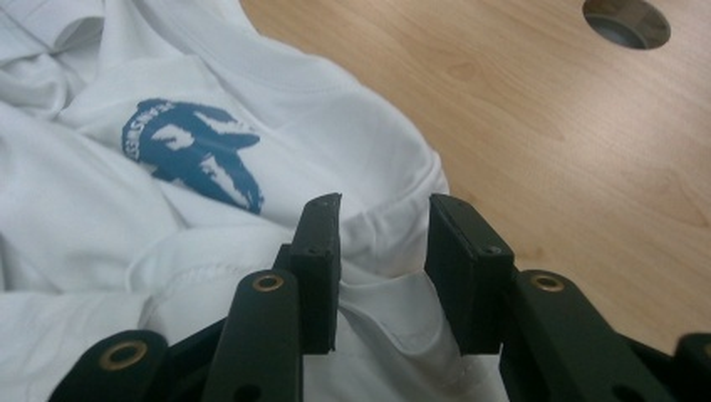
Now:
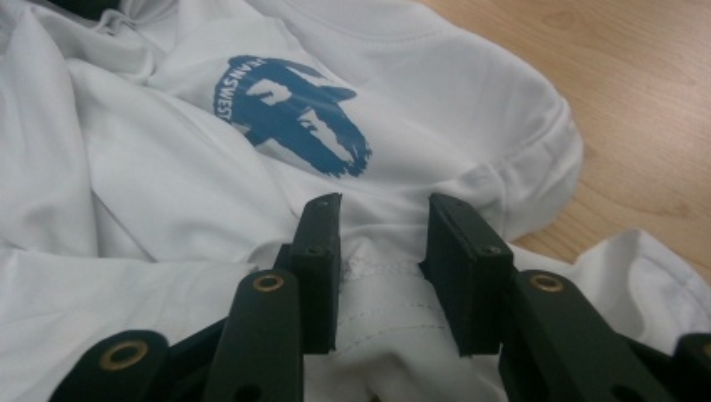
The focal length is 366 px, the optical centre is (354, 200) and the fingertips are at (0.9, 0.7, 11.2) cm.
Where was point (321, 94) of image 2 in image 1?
[222, 141]
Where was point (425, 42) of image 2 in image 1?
[327, 96]
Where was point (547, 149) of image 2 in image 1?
[413, 205]
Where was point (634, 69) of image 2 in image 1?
[519, 123]
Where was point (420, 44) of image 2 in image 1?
[323, 97]
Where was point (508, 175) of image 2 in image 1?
[380, 225]
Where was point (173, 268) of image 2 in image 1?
[74, 300]
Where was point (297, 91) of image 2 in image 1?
[200, 137]
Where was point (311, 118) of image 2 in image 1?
[211, 164]
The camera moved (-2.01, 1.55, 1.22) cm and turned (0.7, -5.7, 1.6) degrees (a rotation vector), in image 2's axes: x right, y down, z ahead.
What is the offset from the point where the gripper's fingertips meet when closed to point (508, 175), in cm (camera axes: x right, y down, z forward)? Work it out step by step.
In image 1: (380, 225)
Lens distortion: small
Corrected for the turn = (380, 225) rotated by (-0.7, 5.7, -1.6) degrees = (418, 229)
Parallax in x = 418 - 508 = -90 px
Pixels from centre = 418 - 354 = 64 px
Depth = (focal length · move right - pixels from centre · move ahead) / parallax = (366 · (-2.01) - 64 · 1.22) / (-90) = (-735.66 - 78.08) / (-90) = -813.74 / (-90) = 9.0 cm
Right of the camera = (x - centre x) · depth / focal length = (508 - 354) · 9.0 / 366 = 3.8 cm
Down from the camera = (y - centre y) · depth / focal length = (175 - 200) · 9.0 / 366 = -0.6 cm
From the fingertips = (right, down, depth) - fingertips = (3.8, -0.6, 9.0) - (0.9, 0.7, 11.2) = (2.9, -1.3, -2.2) cm
Would the fingertips close on that exact spot? no
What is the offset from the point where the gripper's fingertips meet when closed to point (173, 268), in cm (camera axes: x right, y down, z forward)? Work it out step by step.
In image 1: (74, 300)
Lens distortion: small
Corrected for the turn = (74, 300) rotated by (-0.7, 5.7, -1.6) degrees = (130, 305)
Parallax in x = 130 - 173 = -43 px
Pixels from centre = 130 - 354 = -224 px
Depth = (focal length · move right - pixels from centre · move ahead) / parallax = (366 · (-2.01) - (-224) · 1.22) / (-43) = (-735.66 - (-273.28)) / (-43) = -462.38 / (-43) = 10.8 cm
Right of the camera = (x - centre x) · depth / focal length = (173 - 354) · 10.8 / 366 = -5.3 cm
Down from the camera = (y - centre y) · depth / focal length = (268 - 200) · 10.8 / 366 = 2.0 cm
From the fingertips = (right, down, depth) - fingertips = (-5.3, 2.0, 10.8) - (0.9, 0.7, 11.2) = (-6.2, 1.3, -0.4) cm
Would the fingertips close on that exact spot? no
